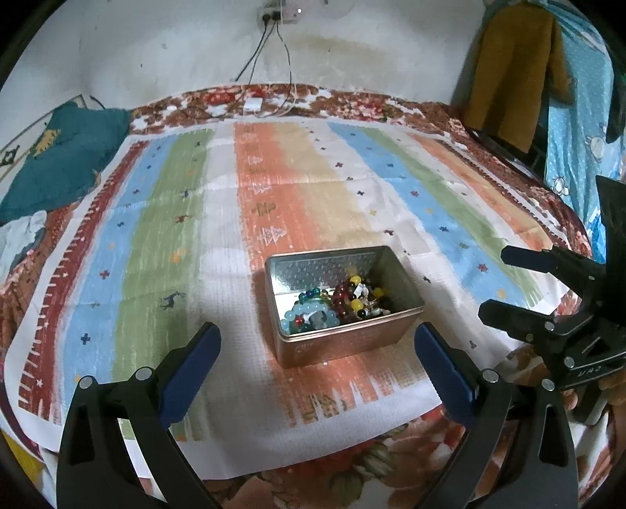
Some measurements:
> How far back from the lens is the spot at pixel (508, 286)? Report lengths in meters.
about 0.331 m
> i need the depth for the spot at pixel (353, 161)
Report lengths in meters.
about 0.561 m
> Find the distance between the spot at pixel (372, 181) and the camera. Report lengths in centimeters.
about 50.1 cm
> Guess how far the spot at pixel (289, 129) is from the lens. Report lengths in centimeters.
about 67.1 cm
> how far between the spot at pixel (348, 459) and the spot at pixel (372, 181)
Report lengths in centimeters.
about 49.8 cm
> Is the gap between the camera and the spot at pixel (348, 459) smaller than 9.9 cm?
no
